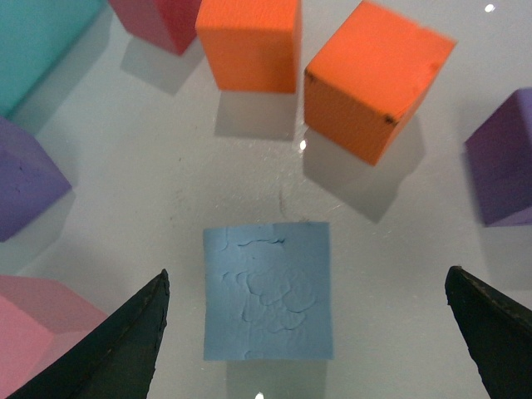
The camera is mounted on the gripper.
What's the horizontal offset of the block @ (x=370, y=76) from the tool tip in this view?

right by 0.049 metres

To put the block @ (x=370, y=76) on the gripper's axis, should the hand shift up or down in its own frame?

up

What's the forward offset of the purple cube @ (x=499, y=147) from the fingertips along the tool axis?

0.103 metres

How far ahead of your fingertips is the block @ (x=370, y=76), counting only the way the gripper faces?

0.117 metres

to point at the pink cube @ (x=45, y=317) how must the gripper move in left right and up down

left by 0.118 metres / down by 0.061 metres

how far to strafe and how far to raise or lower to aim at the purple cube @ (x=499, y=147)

right by 0.125 metres / up by 0.003 metres

